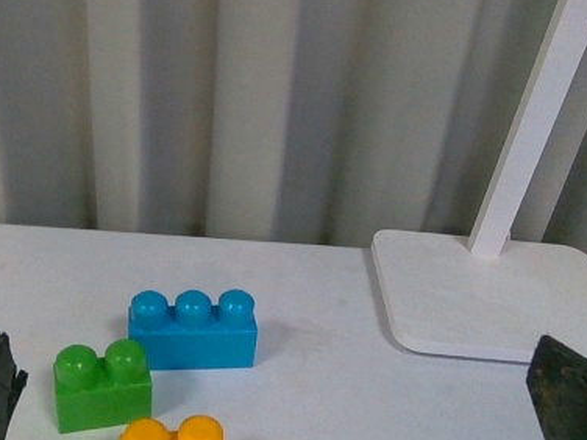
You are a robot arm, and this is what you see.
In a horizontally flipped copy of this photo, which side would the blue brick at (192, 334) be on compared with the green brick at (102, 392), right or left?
left

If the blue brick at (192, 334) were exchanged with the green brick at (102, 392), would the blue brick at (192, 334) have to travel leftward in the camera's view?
yes

